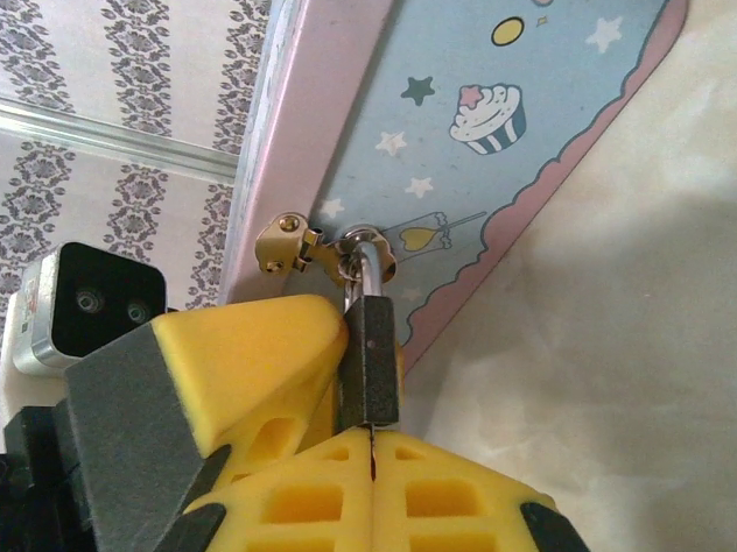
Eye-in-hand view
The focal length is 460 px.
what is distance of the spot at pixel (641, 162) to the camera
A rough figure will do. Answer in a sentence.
From the viewpoint of this photo, the spot at pixel (641, 162) is 4 inches away.
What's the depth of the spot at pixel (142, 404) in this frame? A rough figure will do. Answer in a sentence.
The spot at pixel (142, 404) sits 4 inches from the camera.
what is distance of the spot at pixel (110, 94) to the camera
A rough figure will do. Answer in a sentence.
The spot at pixel (110, 94) lies at roughly 25 inches from the camera.
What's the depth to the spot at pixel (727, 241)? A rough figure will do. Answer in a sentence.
In this image, the depth of the spot at pixel (727, 241) is roughly 3 inches.
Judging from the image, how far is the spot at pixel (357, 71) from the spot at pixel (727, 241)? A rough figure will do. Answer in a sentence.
A string stretched from the spot at pixel (357, 71) to the spot at pixel (727, 241) would measure 3 inches.
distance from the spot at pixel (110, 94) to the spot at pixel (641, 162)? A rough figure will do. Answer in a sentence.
Between the spot at pixel (110, 94) and the spot at pixel (641, 162), the distance is 29 inches.
